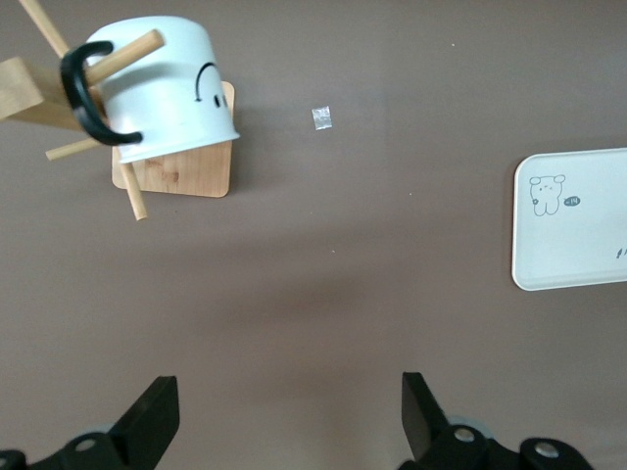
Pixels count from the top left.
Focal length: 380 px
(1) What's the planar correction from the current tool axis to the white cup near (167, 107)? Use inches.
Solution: To line the gripper up with the white cup near (167, 107) in its own frame, it should move 3.5 in to the left and 5.6 in up.
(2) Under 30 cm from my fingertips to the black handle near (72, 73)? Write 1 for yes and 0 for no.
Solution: 1
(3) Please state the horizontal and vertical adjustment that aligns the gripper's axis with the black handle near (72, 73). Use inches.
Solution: It's 5.1 in to the left and 6.0 in up in the gripper's frame.
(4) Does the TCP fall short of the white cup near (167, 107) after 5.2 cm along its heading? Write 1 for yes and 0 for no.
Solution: 1
